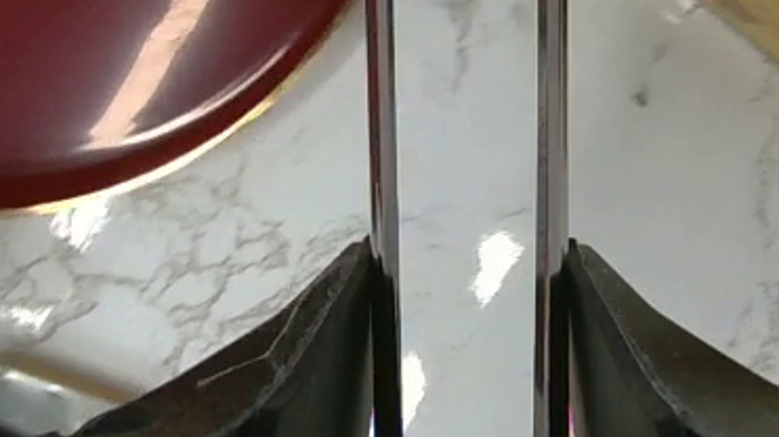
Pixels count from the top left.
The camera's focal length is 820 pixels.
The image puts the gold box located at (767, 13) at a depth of 26.0 cm.
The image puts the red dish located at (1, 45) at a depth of 27.9 cm.
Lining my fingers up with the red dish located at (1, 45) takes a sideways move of 16.1 cm to the left.
